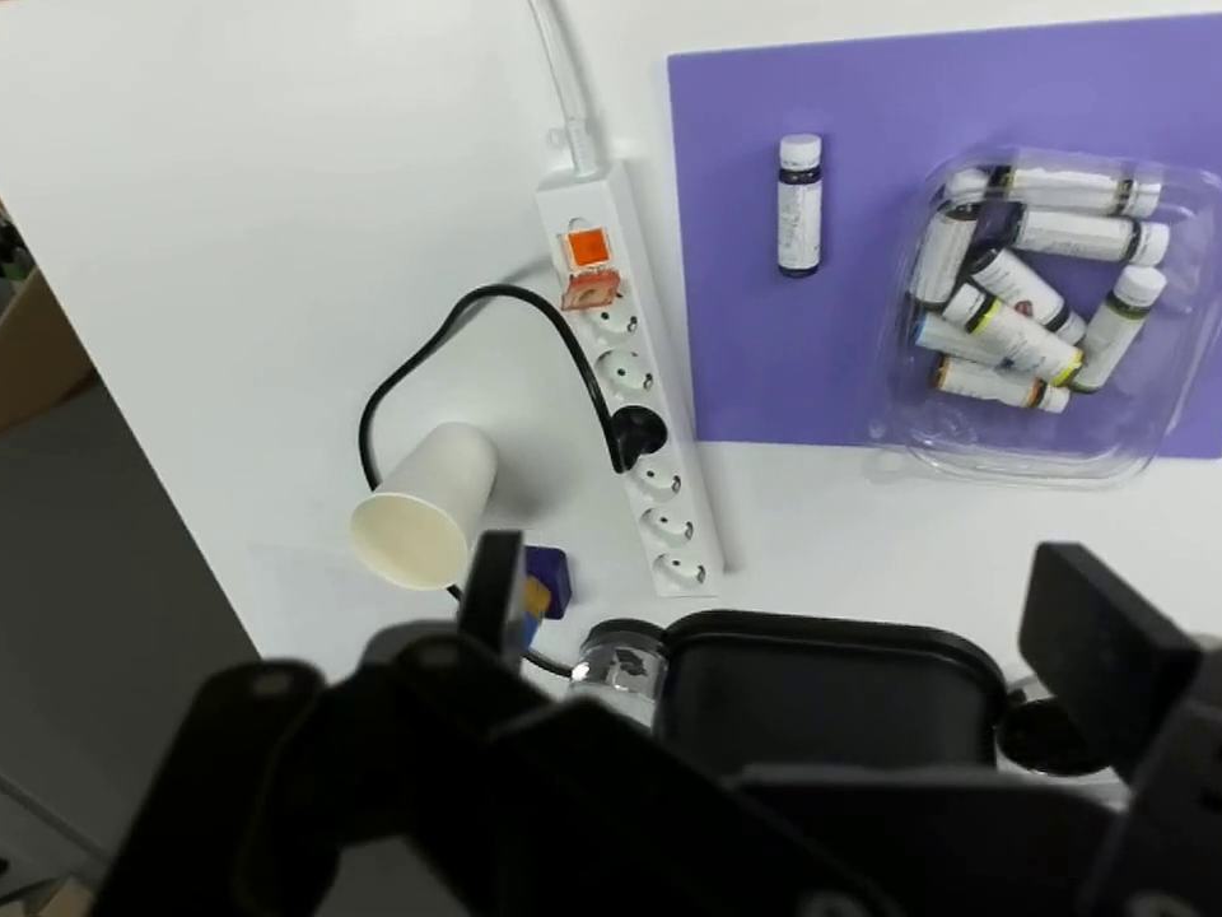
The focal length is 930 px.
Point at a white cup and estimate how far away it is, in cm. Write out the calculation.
Pixel: (452, 478)
Endpoints: (377, 575), (497, 452)
Apparent size = √((497 − 377)² + (575 − 452)²) = 172 px
Real size ≈ 13.0 cm
Distance from the camera = focal length × real size ÷ apparent size = 930 × 13.0 ÷ 172 = 70.3 cm
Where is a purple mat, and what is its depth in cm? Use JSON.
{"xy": [766, 368], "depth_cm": 62.6}
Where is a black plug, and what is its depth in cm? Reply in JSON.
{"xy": [637, 431], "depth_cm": 62.6}
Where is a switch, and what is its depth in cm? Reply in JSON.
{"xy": [587, 245], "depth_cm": 56.1}
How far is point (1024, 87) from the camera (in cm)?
48.8
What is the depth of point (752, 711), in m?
0.721
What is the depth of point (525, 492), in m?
0.745
